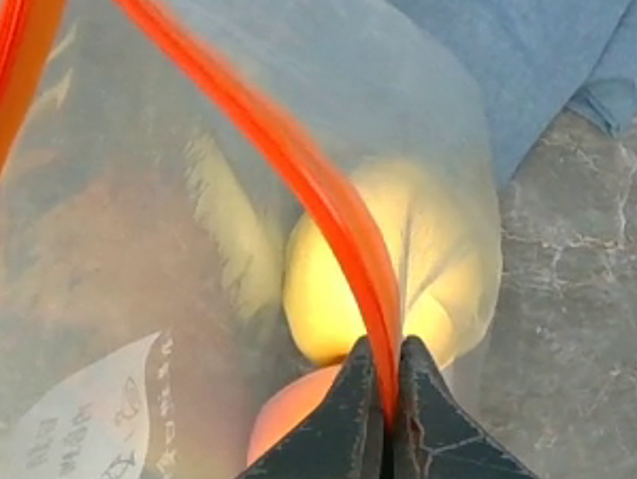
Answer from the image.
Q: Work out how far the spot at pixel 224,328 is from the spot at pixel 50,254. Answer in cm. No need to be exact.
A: Around 8 cm.
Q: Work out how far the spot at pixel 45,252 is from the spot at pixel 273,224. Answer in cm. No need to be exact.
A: Around 10 cm.
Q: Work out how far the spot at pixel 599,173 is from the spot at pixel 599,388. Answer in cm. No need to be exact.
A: Around 10 cm.
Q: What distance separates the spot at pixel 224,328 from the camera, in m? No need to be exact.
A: Around 0.35 m.
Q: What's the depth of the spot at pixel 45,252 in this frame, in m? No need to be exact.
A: Around 0.36 m.
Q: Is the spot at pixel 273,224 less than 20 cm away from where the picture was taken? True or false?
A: False.
